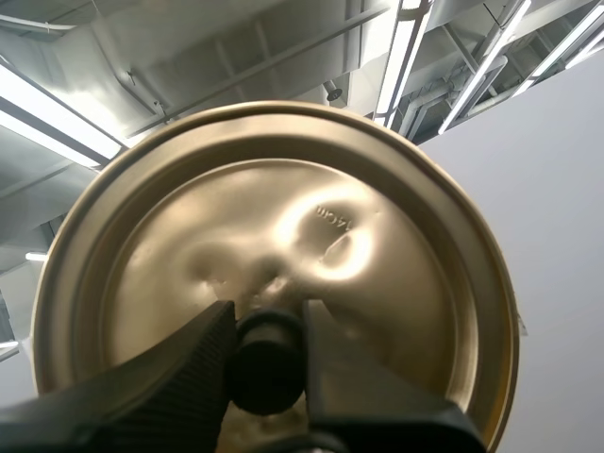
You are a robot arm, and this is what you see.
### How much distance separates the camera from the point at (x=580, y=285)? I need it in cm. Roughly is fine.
42cm

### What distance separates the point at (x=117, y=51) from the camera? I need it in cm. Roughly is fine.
173cm

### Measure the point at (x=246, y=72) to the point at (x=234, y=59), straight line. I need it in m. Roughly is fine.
0.11m

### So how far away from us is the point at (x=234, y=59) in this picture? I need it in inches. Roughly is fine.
78in

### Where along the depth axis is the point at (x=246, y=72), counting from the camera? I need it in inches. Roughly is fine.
82in

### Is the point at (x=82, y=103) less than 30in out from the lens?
nope

